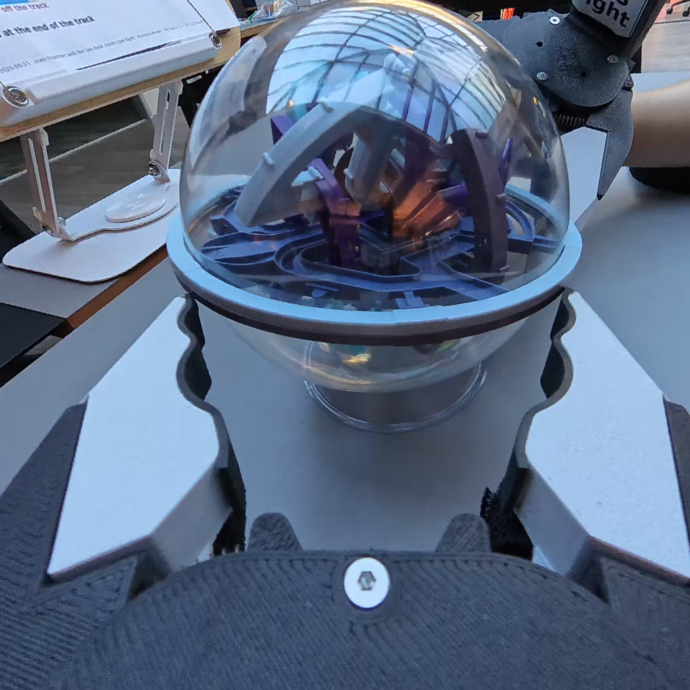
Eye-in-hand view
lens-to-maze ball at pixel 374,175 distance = 0.106 m.
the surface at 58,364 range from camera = 0.284 m.
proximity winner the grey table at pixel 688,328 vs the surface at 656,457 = The surface at 656,457.
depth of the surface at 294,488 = 0.189 m.
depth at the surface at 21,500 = 0.072 m.
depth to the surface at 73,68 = 0.278 m.
